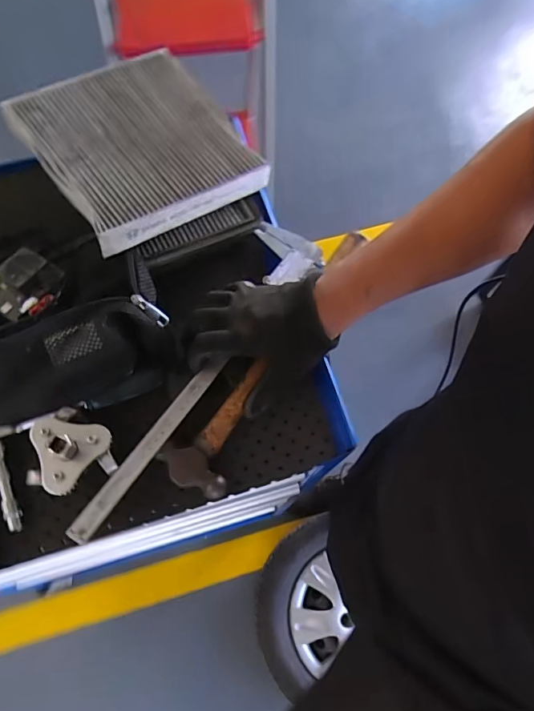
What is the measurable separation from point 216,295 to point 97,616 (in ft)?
3.722

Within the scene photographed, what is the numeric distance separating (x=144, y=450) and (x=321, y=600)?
2.898ft

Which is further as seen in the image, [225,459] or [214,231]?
[214,231]

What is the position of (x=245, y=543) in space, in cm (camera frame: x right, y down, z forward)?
(-6.3, 57.6, 126.8)

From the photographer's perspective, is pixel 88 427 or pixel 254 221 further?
pixel 254 221

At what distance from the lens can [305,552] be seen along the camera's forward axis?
1.110 meters

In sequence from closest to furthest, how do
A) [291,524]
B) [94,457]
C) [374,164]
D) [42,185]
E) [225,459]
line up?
[94,457] < [225,459] < [42,185] < [291,524] < [374,164]

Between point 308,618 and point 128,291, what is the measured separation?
973mm

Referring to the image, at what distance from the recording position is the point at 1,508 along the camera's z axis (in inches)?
15.62

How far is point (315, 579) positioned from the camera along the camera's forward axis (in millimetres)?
1082

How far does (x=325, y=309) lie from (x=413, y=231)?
102 mm

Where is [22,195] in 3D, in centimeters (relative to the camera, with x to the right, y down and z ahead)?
(-29.5, -18.5, 56.3)

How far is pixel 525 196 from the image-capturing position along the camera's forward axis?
418 mm

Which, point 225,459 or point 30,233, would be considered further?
point 30,233

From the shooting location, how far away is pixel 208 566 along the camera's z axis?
1238 millimetres

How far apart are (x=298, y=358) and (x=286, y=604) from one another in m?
0.885

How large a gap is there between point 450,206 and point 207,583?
3.865 feet

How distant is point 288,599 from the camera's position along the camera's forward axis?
3.483 ft

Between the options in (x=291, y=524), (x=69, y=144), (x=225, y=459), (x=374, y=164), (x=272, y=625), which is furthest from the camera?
(x=374, y=164)

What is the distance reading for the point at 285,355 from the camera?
17.29 inches

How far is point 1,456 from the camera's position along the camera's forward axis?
41.7 centimetres

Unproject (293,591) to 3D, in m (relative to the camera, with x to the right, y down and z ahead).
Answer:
(0.069, 0.618, 1.071)

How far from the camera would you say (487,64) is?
2.100m
